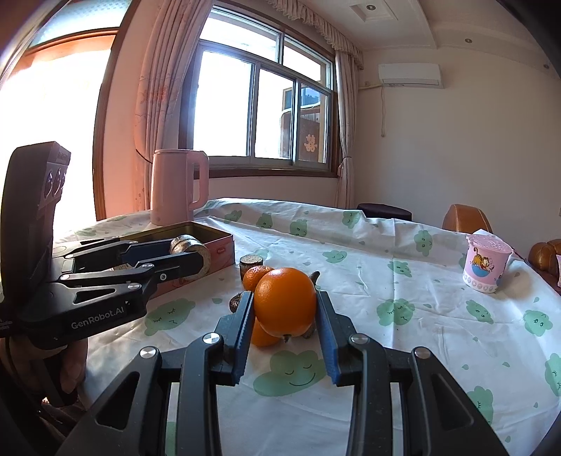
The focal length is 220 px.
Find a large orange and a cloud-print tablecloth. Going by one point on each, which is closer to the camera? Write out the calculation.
Large orange: at (285, 302), depth ≈ 10.6 cm
Cloud-print tablecloth: at (438, 316), depth ≈ 21.2 cm
Depths: 10.6 < 21.2
Closer: large orange
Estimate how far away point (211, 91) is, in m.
1.215
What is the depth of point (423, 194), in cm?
201.9
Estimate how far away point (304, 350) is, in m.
0.180
